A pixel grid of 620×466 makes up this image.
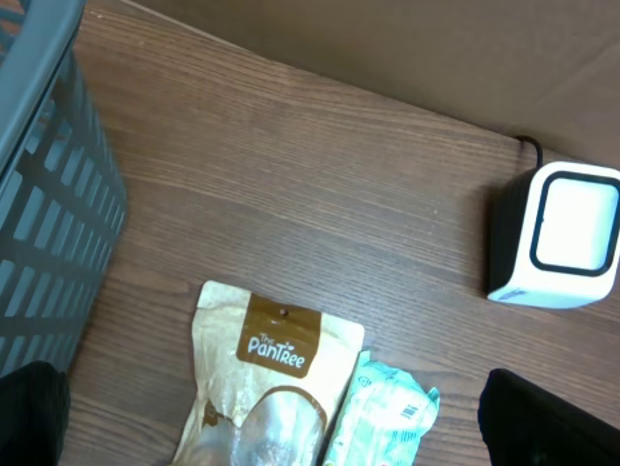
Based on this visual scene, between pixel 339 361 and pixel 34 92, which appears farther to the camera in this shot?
pixel 339 361

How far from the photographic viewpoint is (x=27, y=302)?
22.8cm

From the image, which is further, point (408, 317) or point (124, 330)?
point (408, 317)

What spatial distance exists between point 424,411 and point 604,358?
0.197m

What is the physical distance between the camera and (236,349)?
358 mm

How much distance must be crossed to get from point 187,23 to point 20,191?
34.0 cm

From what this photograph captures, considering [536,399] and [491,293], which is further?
[491,293]

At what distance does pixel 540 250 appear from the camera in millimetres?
380

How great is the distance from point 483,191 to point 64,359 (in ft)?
1.386

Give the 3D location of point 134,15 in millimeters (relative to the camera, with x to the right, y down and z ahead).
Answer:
(-190, -235, 451)

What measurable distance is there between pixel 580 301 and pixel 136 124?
447mm

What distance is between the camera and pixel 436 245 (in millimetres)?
443

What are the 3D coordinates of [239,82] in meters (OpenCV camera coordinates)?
(-0.075, -0.159, 0.452)

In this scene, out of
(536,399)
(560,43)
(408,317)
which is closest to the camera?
(536,399)

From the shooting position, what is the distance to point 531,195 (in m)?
0.379

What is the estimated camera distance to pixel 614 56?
35.9 cm

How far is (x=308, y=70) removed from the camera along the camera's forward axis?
1.527 ft

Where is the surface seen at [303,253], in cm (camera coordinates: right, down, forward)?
(-0.7, 1.9, 42.2)

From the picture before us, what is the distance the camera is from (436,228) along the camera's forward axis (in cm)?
44.7

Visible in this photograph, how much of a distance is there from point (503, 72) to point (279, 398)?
34.8 centimetres

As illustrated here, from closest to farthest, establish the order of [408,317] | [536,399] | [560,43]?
[536,399]
[560,43]
[408,317]

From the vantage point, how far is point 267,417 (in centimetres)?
35.1
